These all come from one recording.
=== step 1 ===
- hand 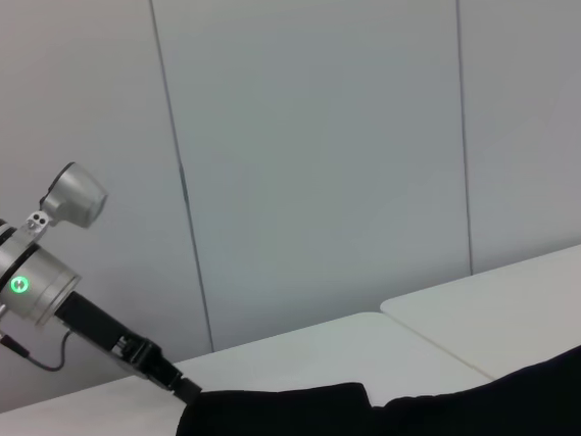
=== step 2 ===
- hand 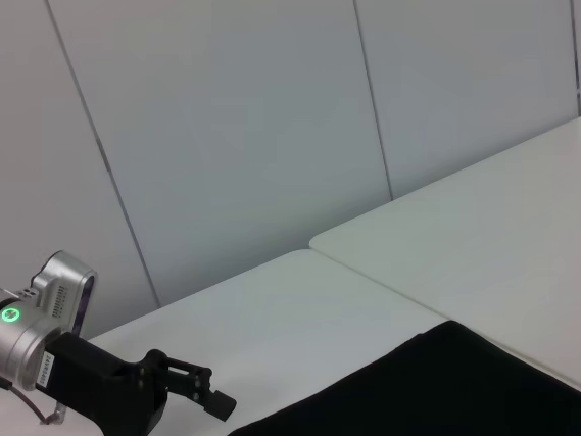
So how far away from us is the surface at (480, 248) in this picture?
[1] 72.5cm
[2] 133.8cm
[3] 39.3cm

[1]

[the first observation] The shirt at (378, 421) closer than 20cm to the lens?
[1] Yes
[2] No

[2]

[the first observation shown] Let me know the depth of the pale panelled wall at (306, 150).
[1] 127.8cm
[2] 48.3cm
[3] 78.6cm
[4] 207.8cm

[3]

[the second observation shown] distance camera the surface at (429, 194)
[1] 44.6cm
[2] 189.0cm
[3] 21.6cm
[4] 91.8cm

[4]

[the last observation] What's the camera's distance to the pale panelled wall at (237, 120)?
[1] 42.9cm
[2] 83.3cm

[2]

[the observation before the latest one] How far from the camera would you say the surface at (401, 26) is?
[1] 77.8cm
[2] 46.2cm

[1]

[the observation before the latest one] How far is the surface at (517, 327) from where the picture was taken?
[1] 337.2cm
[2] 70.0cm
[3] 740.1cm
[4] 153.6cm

[2]

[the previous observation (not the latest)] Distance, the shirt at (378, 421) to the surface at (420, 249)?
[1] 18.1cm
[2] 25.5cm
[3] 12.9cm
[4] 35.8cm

[4]

